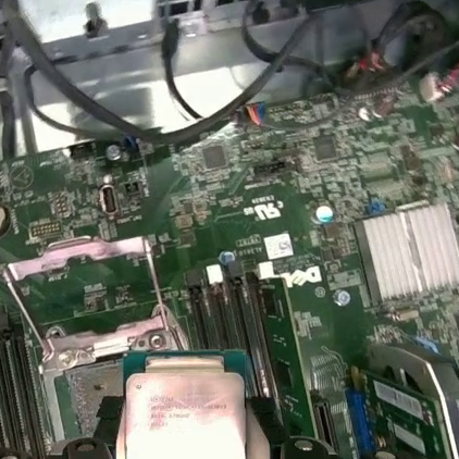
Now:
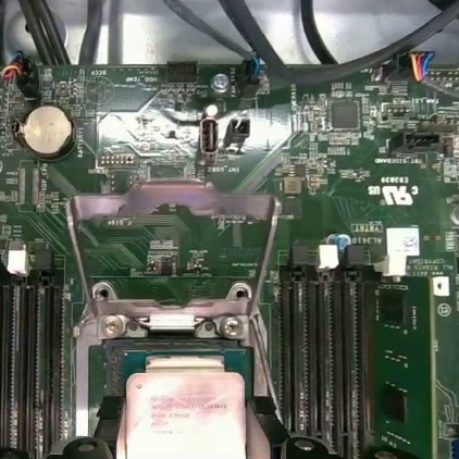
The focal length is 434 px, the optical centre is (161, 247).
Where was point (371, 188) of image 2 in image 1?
[246, 210]
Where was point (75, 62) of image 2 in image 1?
[0, 155]
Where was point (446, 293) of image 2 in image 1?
[319, 278]
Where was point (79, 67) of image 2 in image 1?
[2, 162]
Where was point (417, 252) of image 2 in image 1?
[291, 252]
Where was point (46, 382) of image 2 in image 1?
[26, 413]
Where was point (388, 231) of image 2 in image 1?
[265, 240]
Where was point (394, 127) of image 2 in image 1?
[255, 158]
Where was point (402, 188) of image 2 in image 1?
[270, 205]
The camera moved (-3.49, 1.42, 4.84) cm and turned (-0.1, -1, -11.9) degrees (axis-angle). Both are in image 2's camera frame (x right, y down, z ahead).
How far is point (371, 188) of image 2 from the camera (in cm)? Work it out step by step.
In image 1: (246, 210)
Lens distortion: small
Without the rotation = (246, 210) rotated by (0.1, 1, 11.9) degrees = (260, 228)
Shift in x = 260 - 371 = -111 px
Pixels from centre = 260 - 161 = 99 px
Depth = (focal length * move right - pixels from centre * move ahead) / shift = (434 * (-3.49) - 99 * 4.84) / (-111) = (-1514.66 - 479.16) / (-111) = -1993.82 / (-111) = 18.0 cm
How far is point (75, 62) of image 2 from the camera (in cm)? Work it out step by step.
In image 1: (0, 155)
Lens distortion: small
Without the rotation = (0, 155) rotated by (0.1, 1, 11.9) degrees = (31, 124)
Shift in y = 124 - 62 = 62 px
Pixels from centre = 124 - 247 = -123 px
Depth = (focal length * move down - pixels from centre * move ahead) / shift = (434 * 1.42 - (-123) * 4.84) / 62 = (616.28 - (-595.32)) / 62 = 1211.6 / 62 = 19.5 cm
